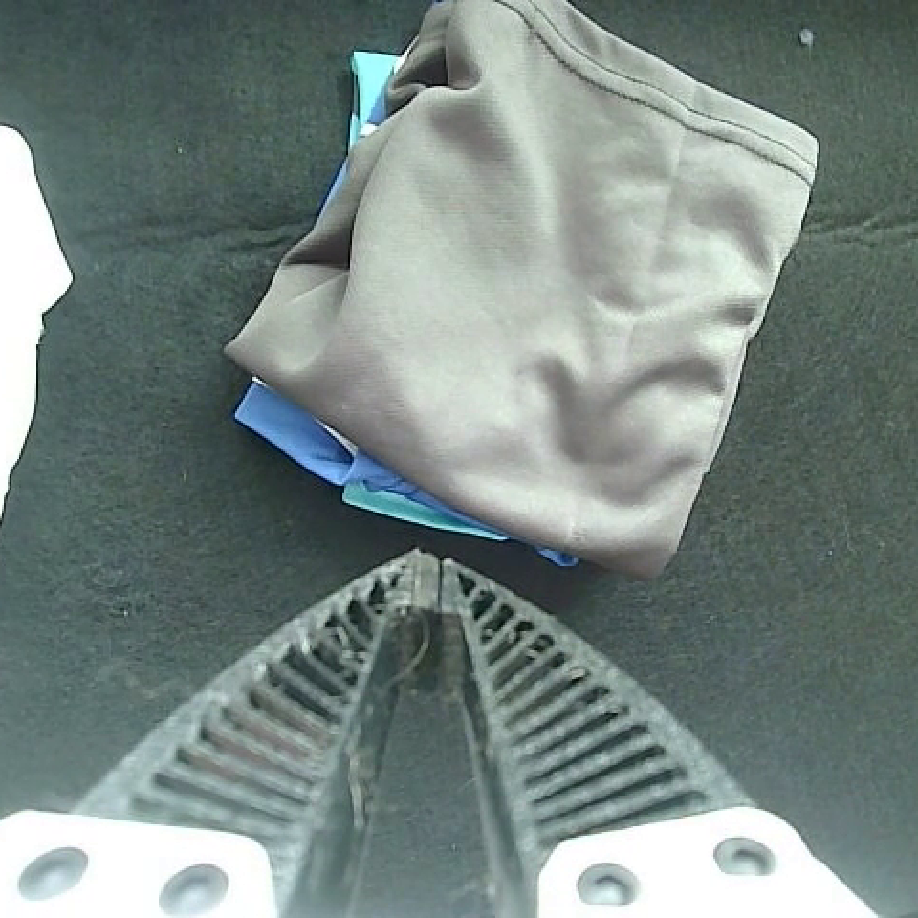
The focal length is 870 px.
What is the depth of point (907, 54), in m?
0.435
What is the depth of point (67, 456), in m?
0.294
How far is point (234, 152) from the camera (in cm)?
32.4
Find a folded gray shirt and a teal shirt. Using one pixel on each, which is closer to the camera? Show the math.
Folded gray shirt: pixel (563, 326), depth ≈ 29.8 cm
Teal shirt: pixel (366, 87), depth ≈ 33.0 cm
Comparison: 29.8 < 33.0
Answer: folded gray shirt
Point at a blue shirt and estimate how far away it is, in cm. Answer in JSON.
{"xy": [289, 427], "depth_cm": 29.6}
